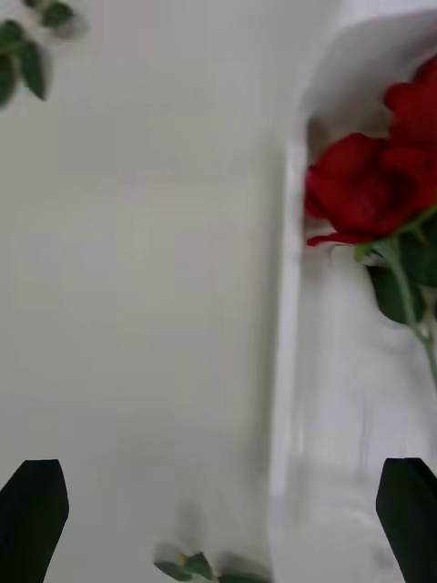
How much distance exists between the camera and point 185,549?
1.152 ft

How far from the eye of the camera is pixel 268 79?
29.8cm

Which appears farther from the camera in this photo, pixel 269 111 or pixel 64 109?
pixel 64 109

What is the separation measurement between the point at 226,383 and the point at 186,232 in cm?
14.3

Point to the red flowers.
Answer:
(373, 181)

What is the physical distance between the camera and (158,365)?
0.348 m

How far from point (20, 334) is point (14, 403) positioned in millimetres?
82

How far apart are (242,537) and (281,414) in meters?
0.131

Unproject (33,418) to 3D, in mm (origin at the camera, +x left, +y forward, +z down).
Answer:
(206, 405, 144)

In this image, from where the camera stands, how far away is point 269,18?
0.295 m

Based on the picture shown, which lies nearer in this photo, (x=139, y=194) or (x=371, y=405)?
(x=371, y=405)

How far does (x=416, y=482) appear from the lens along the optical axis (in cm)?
8.2

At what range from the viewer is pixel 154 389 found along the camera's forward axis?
35.1 cm

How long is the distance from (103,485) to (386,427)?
29.0 cm

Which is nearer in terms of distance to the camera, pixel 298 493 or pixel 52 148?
pixel 298 493

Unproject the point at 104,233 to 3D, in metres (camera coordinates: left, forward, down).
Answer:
(0.110, 0.359, -0.059)

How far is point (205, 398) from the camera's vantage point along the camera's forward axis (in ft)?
1.095

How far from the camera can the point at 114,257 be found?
35.7 centimetres
